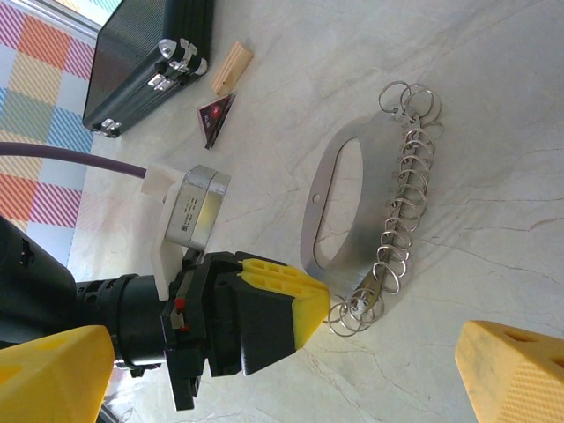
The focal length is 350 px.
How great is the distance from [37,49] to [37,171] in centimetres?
27.0

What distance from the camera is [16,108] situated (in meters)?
0.721

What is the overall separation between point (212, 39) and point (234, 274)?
0.369 m

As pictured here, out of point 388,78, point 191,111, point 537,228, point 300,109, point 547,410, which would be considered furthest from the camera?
point 191,111

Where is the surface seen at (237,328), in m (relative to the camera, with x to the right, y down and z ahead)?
(-0.024, 0.068, 0.203)

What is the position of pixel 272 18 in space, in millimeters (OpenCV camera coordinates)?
(-6, -214, 378)

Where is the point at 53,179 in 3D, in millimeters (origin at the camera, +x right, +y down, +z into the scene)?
(-498, -74, 761)

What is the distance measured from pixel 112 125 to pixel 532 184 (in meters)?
0.592

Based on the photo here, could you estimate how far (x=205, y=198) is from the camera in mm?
187

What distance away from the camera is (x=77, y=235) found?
2.322ft

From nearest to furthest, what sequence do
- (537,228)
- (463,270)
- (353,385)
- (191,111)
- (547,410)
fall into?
(547,410) < (537,228) < (463,270) < (353,385) < (191,111)

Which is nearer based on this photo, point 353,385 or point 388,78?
point 353,385

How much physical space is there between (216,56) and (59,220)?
1.843 feet

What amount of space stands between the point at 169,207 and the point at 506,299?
7.28 inches

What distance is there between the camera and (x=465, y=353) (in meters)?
0.090

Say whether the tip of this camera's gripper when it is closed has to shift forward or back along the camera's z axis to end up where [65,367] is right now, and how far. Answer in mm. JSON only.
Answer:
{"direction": "back", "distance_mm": 17}

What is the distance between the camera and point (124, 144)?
61.7 cm

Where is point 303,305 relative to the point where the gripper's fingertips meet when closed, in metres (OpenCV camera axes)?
(0.014, 0.020, 0.112)

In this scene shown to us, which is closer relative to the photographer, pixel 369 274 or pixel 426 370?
pixel 426 370

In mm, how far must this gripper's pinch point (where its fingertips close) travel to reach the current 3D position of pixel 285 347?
123

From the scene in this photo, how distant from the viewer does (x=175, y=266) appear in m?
0.206

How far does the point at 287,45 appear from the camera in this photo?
34.9cm

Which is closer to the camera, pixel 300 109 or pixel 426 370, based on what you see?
pixel 426 370

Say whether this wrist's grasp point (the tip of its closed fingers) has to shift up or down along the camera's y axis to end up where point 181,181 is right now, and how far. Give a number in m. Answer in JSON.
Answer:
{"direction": "up", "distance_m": 0.052}

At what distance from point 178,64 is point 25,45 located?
21.68 inches

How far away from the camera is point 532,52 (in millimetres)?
195

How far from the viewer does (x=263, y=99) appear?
0.360 m
